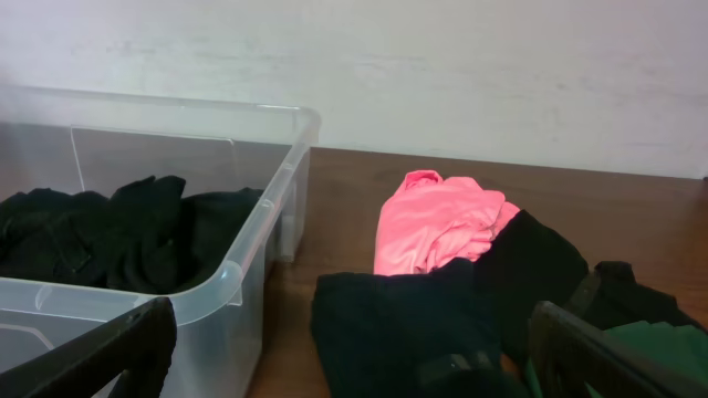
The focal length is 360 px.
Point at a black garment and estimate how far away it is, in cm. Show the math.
Pixel: (404, 327)
Endpoints: (318, 347), (494, 325)
Span in pixels = √((494 - 318)² + (347 - 325)²) = 177 px
Actual span ≈ 12.7 cm
Distance from the camera = focal length · actual span / span in pixels = 360 · 12.7 / 177 = 25.8 cm
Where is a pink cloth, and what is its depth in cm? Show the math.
Pixel: (444, 219)
Endpoints: (380, 220), (500, 229)
Span in pixels = √((500 - 380)² + (229 - 220)²) = 120 px
Actual span ≈ 12.1 cm
Distance from the camera = focal length · actual span / span in pixels = 360 · 12.1 / 120 = 36.3 cm
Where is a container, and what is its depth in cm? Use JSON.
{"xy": [86, 142], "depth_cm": 40.2}
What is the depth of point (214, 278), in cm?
15.7
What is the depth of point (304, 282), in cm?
34.3
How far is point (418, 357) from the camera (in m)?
0.23
